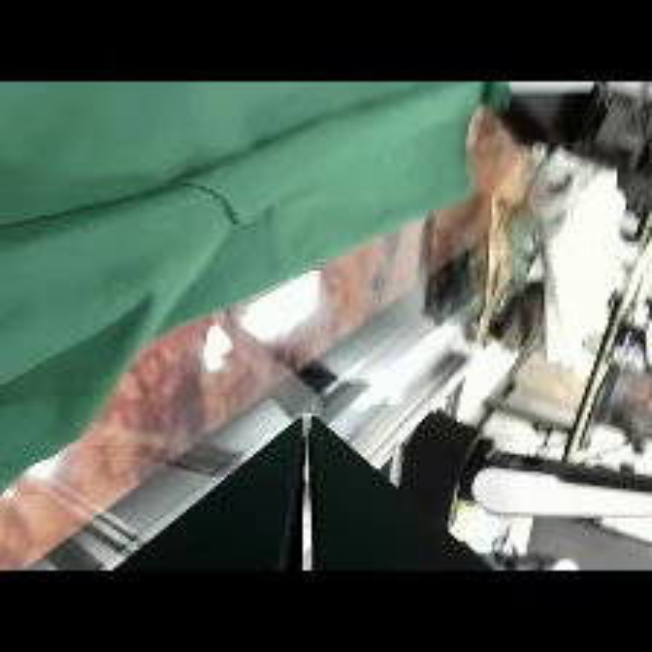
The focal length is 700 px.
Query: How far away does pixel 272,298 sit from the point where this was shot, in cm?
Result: 50.5 cm from the camera.
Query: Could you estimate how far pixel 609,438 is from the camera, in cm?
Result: Roughly 316.2 cm from the viewpoint.
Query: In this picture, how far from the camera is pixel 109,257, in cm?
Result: Around 29.9 cm.
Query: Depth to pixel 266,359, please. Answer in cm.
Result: About 53.4 cm.
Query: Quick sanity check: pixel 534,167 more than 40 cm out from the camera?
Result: yes
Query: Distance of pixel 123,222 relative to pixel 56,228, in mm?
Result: Estimated: 33 mm.
